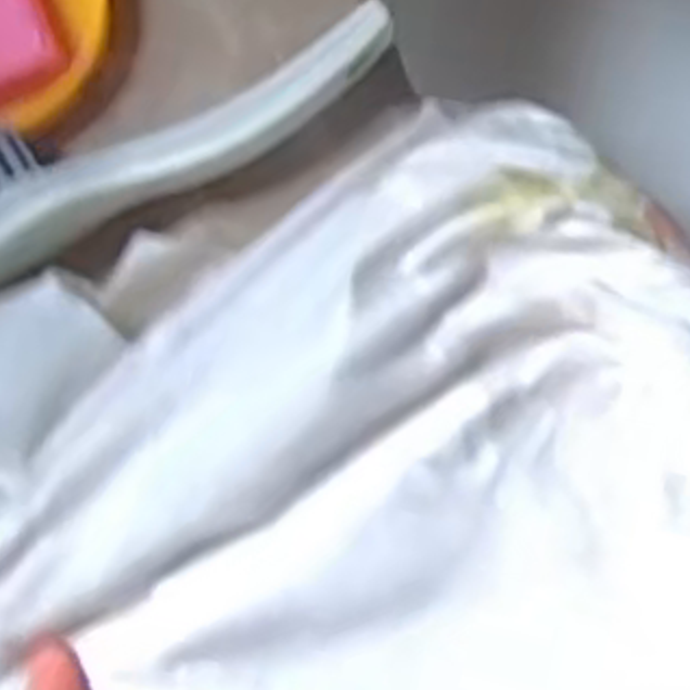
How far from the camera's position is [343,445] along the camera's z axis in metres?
0.443

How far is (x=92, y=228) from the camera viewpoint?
0.478 metres

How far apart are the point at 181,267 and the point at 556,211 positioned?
0.125 m

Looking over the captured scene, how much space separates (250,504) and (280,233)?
0.089 m

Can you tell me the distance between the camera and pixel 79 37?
1.610 ft

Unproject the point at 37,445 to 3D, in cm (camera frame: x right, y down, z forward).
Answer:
(-9.2, 3.0, 44.7)

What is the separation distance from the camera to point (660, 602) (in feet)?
1.444

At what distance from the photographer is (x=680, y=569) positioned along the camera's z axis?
44.1 centimetres

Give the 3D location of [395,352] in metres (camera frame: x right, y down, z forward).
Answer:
(0.016, 0.002, 0.448)

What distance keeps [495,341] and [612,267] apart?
0.143 feet

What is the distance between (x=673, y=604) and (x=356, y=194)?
6.28 inches

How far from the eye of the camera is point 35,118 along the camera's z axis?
1.594 feet

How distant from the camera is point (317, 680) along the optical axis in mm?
442

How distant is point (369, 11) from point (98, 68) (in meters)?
0.095

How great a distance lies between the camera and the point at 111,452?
1.445 feet

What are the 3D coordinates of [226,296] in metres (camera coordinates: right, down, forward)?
(-0.037, -0.015, 0.459)

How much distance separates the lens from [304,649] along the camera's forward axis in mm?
441
